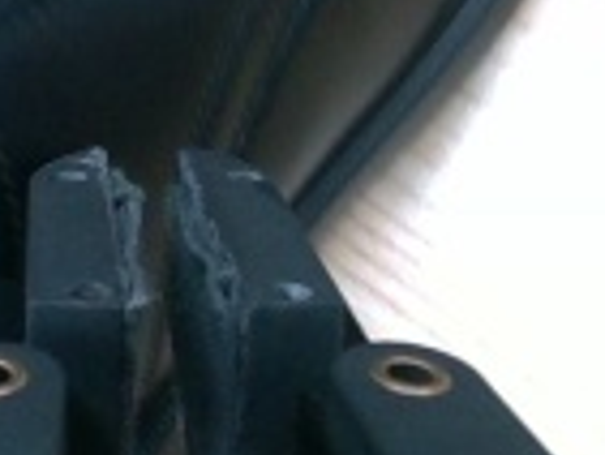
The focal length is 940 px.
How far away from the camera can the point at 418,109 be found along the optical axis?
17.8 centimetres

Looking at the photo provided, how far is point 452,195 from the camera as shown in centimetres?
17.5

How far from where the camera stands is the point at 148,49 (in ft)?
0.343

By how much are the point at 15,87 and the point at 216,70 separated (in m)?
0.032

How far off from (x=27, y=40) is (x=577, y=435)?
109 millimetres

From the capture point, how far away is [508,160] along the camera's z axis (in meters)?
0.174

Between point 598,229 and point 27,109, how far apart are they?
4.15 inches

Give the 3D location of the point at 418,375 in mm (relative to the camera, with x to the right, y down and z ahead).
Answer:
(8, 11, 78)

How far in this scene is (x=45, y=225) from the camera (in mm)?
86

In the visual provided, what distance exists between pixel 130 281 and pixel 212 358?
0.034ft

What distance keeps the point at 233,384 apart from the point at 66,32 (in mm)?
41

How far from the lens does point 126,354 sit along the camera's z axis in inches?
3.05

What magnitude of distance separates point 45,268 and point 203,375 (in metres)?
0.018

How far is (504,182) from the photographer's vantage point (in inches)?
6.83

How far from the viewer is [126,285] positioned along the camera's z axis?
0.262ft

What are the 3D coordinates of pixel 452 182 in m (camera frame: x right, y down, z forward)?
(0.025, -0.008, 0.175)

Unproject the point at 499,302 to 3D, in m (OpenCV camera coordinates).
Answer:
(0.031, 0.012, 0.168)

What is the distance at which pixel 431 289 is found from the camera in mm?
171
